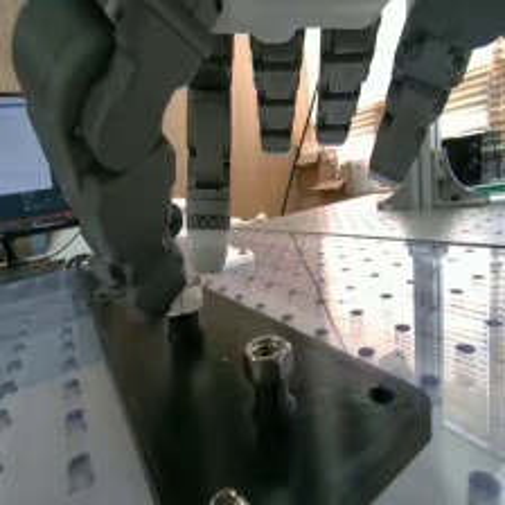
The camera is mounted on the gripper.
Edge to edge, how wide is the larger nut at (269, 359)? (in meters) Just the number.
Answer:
0.013
